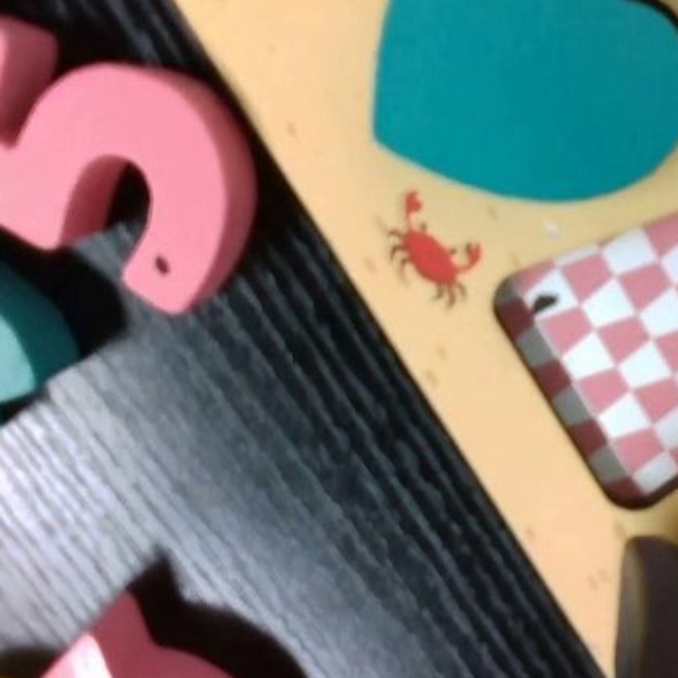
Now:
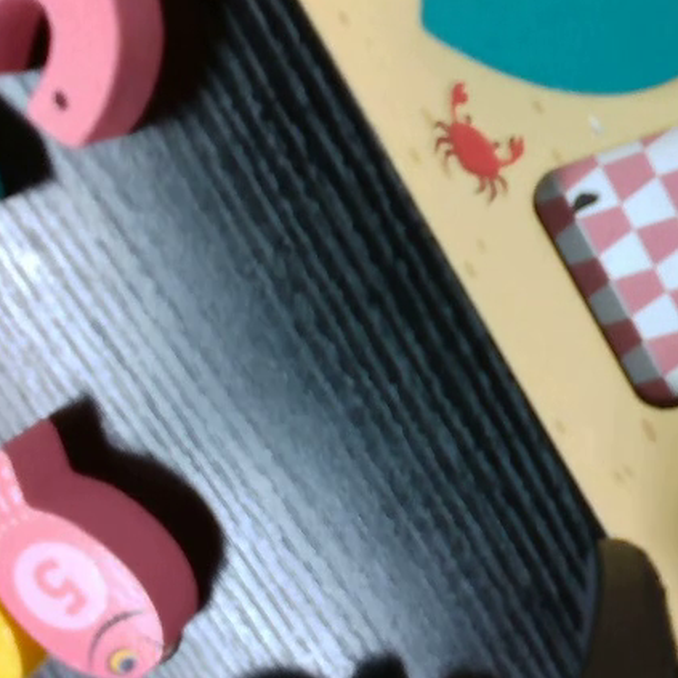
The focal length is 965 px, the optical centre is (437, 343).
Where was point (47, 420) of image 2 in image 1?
[125, 591]
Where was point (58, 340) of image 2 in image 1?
[139, 506]
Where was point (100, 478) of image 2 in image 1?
[183, 649]
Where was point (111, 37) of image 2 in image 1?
[216, 200]
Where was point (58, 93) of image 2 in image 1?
[159, 258]
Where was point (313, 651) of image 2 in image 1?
out of view
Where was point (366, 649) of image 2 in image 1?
out of view
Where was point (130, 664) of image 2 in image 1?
out of view
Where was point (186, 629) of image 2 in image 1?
out of view
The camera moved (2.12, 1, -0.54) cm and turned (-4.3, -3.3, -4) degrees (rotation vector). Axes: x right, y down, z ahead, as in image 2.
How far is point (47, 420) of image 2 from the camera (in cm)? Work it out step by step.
Same point in image 1: (125, 591)
Lens distortion: small
Corrected for the turn = (125, 591) rotated by (4.3, 3.3, 4) degrees = (176, 492)
Shift in x = 176 − 47 = 129 px
Pixels from centre = 176 − 437 = -261 px
Depth = (focal length × move right − pixels from centre × move ahead) / shift = (965 × 2.12 − (-261) × (-0.54)) / 129 = (2045.8 − 140.94) / 129 = 1904.86 / 129 = 14.8 cm
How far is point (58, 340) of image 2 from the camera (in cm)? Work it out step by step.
Same point in image 1: (139, 506)
Lens distortion: small
Corrected for the turn = (139, 506) rotated by (4.3, 3.3, 4) degrees = (193, 412)
Shift in x = 193 − 58 = 135 px
Pixels from centre = 193 − 437 = -244 px
Depth = (focal length × move right − pixels from centre × move ahead) / shift = (965 × 2.12 − (-244) × (-0.54)) / 135 = (2045.8 − 131.76) / 135 = 1914.04 / 135 = 14.2 cm
